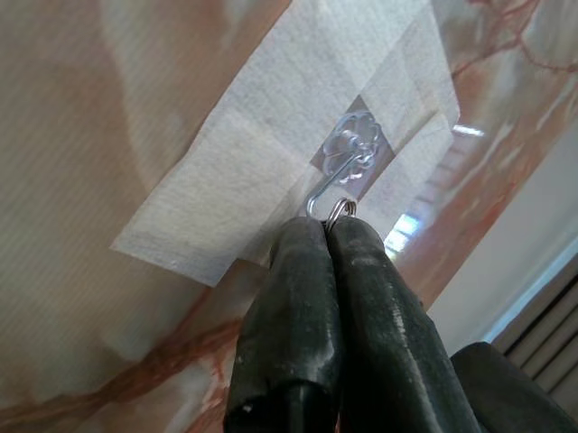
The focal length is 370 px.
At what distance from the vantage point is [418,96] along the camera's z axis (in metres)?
0.114

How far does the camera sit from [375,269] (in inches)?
2.95

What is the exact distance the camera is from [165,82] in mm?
66

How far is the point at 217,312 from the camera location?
10.5 cm

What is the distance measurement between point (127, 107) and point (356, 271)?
54 millimetres

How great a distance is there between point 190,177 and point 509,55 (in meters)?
0.134

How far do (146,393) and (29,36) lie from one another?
9.4 centimetres

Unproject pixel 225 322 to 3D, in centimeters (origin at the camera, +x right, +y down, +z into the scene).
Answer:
(-1.9, 3.4, 11.1)

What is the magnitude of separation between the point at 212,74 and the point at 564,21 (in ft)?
0.553

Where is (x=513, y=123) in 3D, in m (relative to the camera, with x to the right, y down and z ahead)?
(0.109, -0.041, 0.176)

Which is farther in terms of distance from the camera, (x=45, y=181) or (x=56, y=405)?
(x=56, y=405)

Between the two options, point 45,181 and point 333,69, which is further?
point 333,69

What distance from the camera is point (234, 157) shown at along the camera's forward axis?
0.082m

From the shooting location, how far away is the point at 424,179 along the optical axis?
0.142 m

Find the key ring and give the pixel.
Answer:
(340, 209)

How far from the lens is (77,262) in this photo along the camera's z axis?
7.3 cm

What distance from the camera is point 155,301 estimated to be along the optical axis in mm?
89

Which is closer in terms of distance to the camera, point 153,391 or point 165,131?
point 165,131
